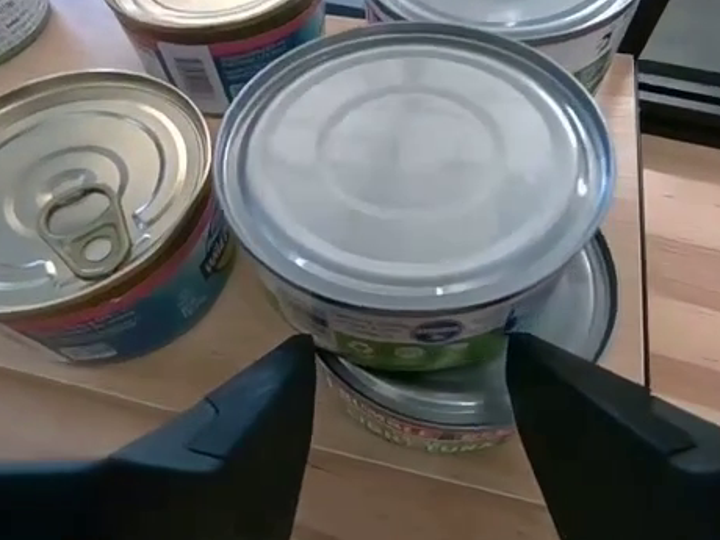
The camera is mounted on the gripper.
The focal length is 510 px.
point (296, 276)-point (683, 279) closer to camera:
Point (296, 276)
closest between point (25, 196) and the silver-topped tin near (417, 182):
The silver-topped tin near (417, 182)
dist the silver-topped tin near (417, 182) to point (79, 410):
18 cm
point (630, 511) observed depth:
6 cm
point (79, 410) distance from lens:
21 cm
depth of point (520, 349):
10 cm
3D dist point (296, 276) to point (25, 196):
11 cm
